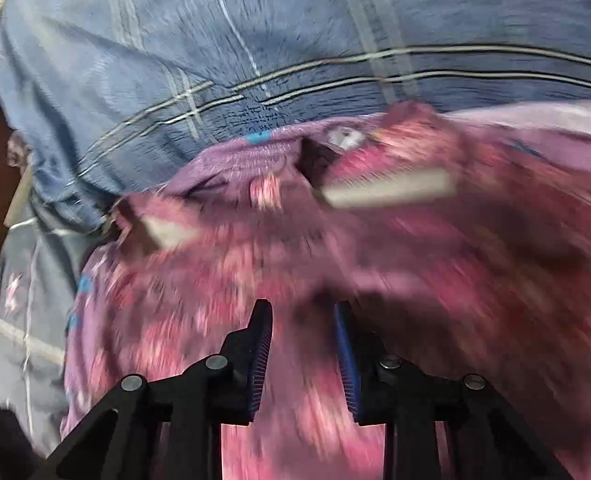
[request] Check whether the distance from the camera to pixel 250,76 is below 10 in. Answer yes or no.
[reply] Yes
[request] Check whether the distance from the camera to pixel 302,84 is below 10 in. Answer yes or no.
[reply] Yes
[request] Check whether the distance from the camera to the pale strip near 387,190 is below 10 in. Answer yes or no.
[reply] Yes
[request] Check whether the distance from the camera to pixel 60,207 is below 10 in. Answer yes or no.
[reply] No
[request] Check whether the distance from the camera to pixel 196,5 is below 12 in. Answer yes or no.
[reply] Yes
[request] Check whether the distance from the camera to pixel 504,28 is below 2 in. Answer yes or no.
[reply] No
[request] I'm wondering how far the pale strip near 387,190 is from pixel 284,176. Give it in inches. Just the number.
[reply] 2.2
